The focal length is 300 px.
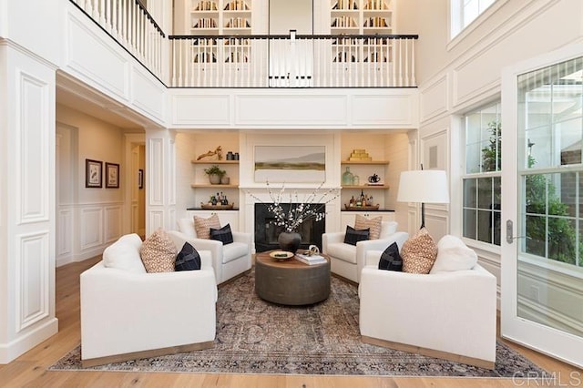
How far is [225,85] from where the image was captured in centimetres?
481

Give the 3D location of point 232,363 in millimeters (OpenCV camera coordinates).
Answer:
(-405, 1171, 2033)

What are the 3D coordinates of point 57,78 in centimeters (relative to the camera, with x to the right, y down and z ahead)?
(-213, -105, 269)

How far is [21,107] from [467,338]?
3.55m

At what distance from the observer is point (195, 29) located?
5.64 m

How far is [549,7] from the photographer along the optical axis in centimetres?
228

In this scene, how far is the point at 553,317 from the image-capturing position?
2.19 metres

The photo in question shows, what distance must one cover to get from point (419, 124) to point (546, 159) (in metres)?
2.53

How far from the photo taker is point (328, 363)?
2.04 meters

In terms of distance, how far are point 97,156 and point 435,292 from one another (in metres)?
5.74

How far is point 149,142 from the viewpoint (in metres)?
4.89

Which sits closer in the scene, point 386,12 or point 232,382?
point 232,382

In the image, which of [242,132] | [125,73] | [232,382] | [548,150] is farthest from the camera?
[242,132]

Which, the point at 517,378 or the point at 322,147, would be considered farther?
the point at 322,147

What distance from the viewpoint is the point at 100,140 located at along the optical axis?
538 centimetres

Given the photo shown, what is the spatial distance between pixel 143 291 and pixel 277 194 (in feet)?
12.2

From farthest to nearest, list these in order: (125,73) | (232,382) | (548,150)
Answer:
(125,73), (548,150), (232,382)

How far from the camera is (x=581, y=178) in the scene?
207 centimetres

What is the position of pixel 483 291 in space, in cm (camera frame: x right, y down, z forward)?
(128, 65, 197)

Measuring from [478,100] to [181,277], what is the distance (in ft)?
11.1

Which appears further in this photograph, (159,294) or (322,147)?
(322,147)

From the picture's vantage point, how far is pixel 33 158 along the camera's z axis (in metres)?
2.25

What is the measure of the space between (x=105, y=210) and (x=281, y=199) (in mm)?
3312
